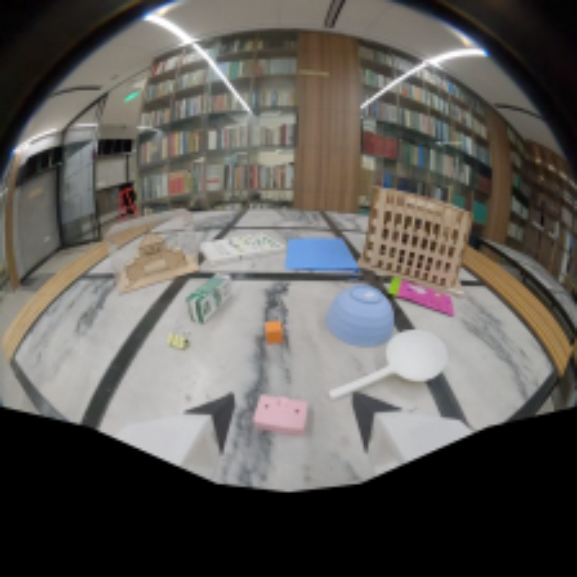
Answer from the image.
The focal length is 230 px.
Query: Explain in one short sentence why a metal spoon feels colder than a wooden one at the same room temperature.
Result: Metal conducts heat away from your hand faster than wood does.
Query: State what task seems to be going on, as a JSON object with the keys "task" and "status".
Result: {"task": "picking up or sorting assorted objects on a tabletop", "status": "the gripper is open and nothing is being held"}
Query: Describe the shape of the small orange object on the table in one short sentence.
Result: It is shaped like a small cube.
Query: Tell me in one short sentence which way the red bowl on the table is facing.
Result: The bowl is actually blue, and it is upside down.
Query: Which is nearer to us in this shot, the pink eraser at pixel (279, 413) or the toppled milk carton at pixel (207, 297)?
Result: pink eraser
